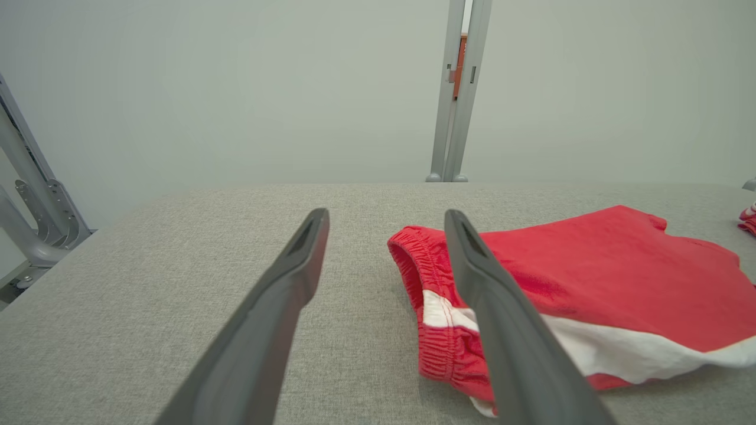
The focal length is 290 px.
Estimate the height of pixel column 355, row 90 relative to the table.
7.5 centimetres
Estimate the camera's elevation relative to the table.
19.7 centimetres
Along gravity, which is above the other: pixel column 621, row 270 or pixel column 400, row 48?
pixel column 400, row 48
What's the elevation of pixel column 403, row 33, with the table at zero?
18.3 centimetres
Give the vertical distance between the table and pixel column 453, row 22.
20.4 centimetres
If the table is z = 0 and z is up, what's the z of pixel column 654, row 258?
4.2 centimetres
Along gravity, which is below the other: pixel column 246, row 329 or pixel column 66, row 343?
pixel column 66, row 343
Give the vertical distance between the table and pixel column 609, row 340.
4.7 centimetres
